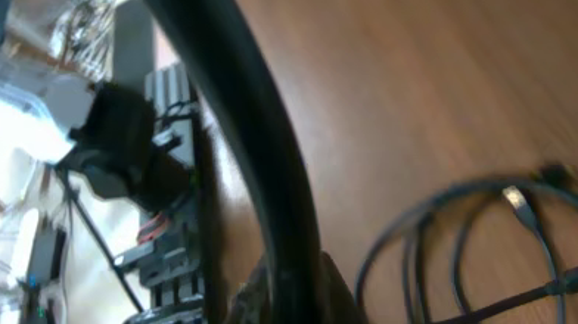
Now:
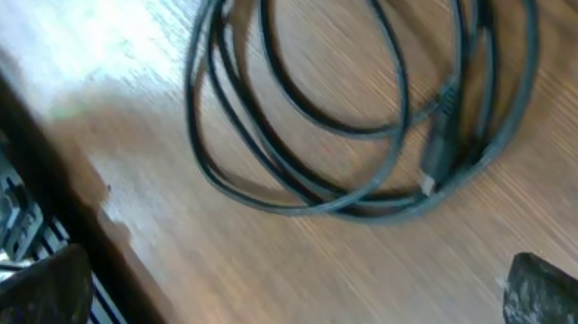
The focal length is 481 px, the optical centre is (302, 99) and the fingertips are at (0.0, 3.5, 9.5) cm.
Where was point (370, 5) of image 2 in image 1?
[552, 275]
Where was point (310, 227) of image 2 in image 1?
out of view
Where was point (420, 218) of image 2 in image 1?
out of view
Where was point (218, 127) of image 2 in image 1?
[387, 285]
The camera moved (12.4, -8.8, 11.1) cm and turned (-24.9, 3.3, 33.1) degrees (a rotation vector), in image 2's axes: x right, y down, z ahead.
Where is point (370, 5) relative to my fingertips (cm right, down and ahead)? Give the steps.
Match in image 1: (552, 275)
Lens distortion: small
Corrected for the turn = (552, 275) rotated by (24.9, -3.3, -33.1) degrees = (514, -83)
Shift in x = 514 − 370 = 144 px
Pixels from centre = 514 − 302 = 212 px
Depth = (focal length × move right − pixels from centre × move ahead) / shift = (481 × 12.4 − 212 × 11.1) / 144 = (5964.4 − 2353.2) / 144 = 3611.2 / 144 = 25.1 cm
Right of the camera = (x − centre x) × depth / focal length = (370 − 302) × 25.1 / 481 = 3.5 cm
Down from the camera = (y − centre y) × depth / focal length = (5 − 99) × 25.1 / 481 = -4.9 cm
Offset = (right, down, depth) − fingertips = (3.5, -4.9, 25.1) − (0.0, 3.5, 9.5) = (3.5, -8.4, 15.6) cm
Would the fingertips close on that exact spot? no
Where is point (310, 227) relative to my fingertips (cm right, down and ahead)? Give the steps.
Match in image 1: out of view, so can't triangulate
Depth by eye ≈ 28.4 cm
Right of the camera = (x − centre x) × depth / focal length = (310 − 302) × 28.4 / 481 = 0.5 cm
Down from the camera = (y − centre y) × depth / focal length = (227 − 99) × 28.4 / 481 = 7.6 cm
Offset = (right, down, depth) − fingertips = (0.5, 7.6, 28.4) − (0.0, 3.5, 9.5) = (0.5, 4.1, 18.9) cm
Would the fingertips close on that exact spot? no
